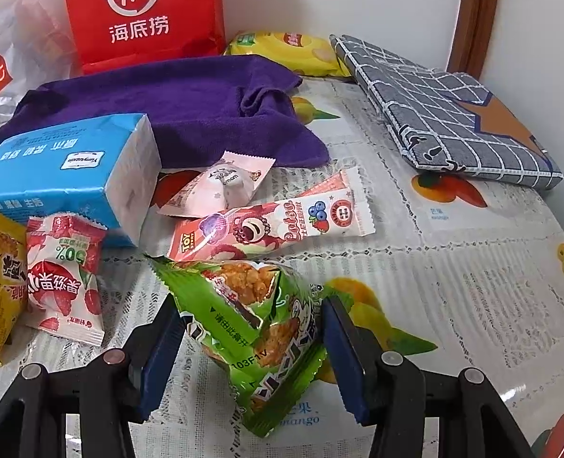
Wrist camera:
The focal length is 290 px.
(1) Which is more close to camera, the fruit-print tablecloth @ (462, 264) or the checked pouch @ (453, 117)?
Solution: the fruit-print tablecloth
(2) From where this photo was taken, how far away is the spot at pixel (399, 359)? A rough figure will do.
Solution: about 0.07 m
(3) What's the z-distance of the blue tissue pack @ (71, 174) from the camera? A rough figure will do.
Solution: about 0.13 m
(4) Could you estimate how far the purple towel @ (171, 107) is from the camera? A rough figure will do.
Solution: about 0.30 m
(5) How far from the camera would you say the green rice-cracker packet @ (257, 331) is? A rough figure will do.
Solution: about 0.09 m
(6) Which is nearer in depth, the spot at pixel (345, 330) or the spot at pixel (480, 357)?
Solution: the spot at pixel (345, 330)
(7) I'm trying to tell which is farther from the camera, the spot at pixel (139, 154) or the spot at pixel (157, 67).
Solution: the spot at pixel (157, 67)
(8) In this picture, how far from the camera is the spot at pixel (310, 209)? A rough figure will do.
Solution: about 0.16 m
